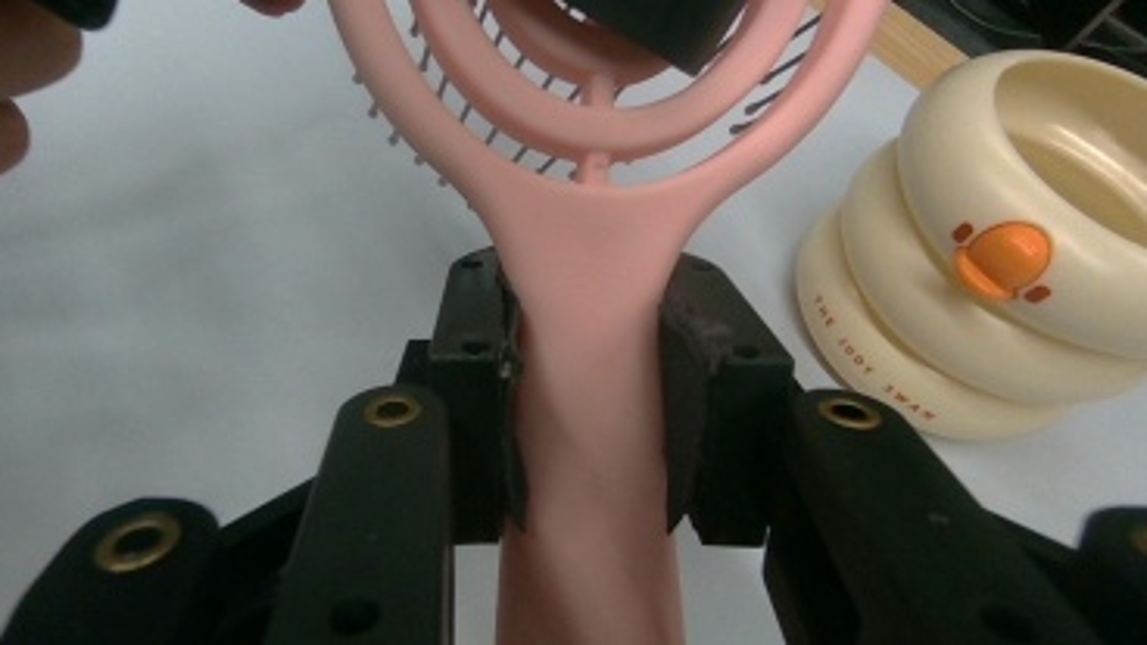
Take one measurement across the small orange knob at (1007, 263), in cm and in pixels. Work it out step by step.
True size ≈ 1.7 cm
Edge pixels: (983, 230), (1024, 285)
Size in the image = sqrt((1024 - 983)^2 + (285 - 230)^2) = 69 px
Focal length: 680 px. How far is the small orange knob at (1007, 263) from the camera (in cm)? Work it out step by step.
Depth = focal length * true size / size in the image = 680 * 1.7 / 69 = 16.8 cm
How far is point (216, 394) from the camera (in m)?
0.209
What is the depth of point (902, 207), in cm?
20.7
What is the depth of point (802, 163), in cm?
30.9
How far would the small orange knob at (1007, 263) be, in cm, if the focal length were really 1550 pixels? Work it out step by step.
Depth = focal length * true size / size in the image = 1550 * 1.7 / 69 = 38.2 cm
